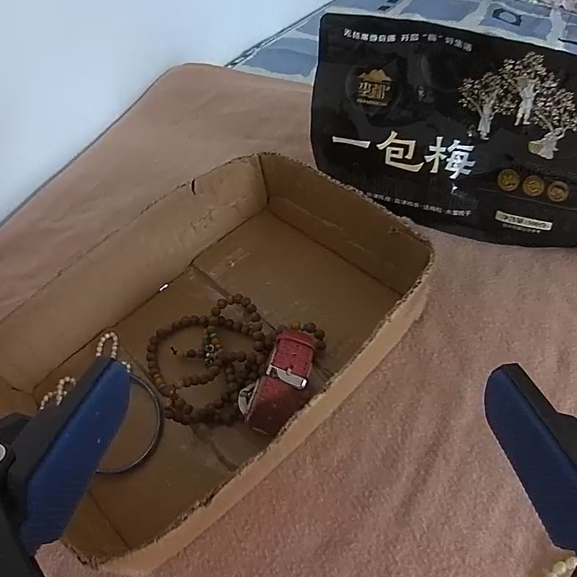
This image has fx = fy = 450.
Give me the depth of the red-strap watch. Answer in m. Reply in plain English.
The red-strap watch is at a depth of 0.206m.
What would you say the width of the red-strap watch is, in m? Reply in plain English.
The red-strap watch measures 0.024m across.
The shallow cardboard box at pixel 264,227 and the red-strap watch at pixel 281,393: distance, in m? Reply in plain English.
The distance separating the shallow cardboard box at pixel 264,227 and the red-strap watch at pixel 281,393 is roughly 0.171m.
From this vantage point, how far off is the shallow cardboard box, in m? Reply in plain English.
The shallow cardboard box has a depth from the camera of 0.356m.
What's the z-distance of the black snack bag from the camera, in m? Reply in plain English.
The distance between the lens and the black snack bag is 0.312m.
